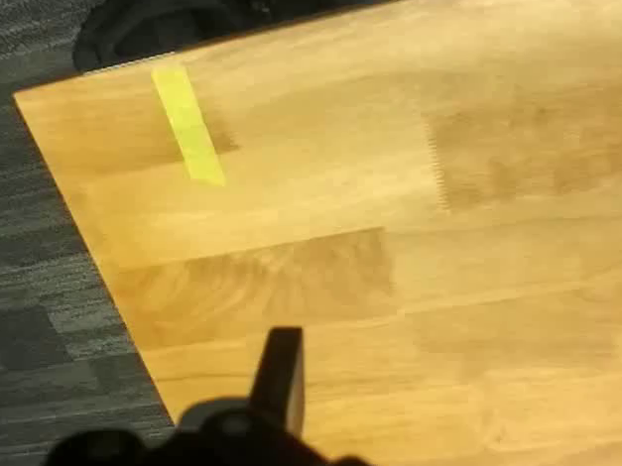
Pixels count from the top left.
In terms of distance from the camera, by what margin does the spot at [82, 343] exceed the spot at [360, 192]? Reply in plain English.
Estimated 124.8 centimetres.

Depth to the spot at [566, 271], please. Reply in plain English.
Roughly 51.5 centimetres from the viewpoint.

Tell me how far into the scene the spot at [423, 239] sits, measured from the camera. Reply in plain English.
Looks like 52.6 centimetres.

